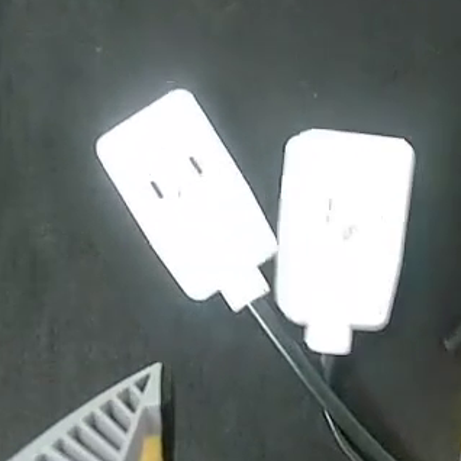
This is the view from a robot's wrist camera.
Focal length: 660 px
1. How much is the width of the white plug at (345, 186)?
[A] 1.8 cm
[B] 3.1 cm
B
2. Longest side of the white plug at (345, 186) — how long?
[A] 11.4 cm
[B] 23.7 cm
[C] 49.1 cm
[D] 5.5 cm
D
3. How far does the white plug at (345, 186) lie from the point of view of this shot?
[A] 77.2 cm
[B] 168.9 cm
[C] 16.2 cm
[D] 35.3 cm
C
